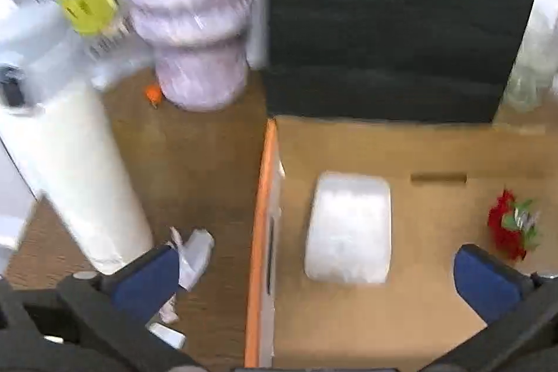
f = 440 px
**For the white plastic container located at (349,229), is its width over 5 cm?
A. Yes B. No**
A

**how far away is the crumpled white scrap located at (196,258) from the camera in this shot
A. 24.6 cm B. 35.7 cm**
B

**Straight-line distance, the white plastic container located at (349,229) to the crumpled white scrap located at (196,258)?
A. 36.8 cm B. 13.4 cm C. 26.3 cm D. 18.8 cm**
B

